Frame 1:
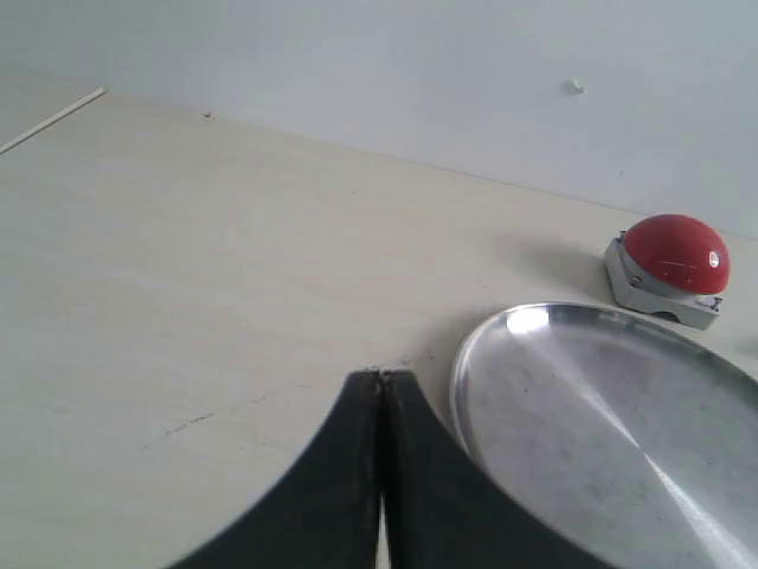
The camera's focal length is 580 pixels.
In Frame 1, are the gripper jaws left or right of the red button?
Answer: left
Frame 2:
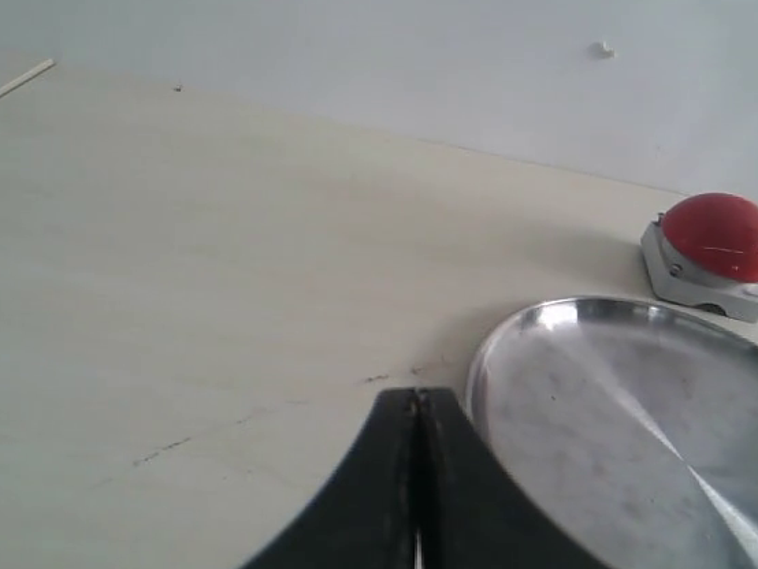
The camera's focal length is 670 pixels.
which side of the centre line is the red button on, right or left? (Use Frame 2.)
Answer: right
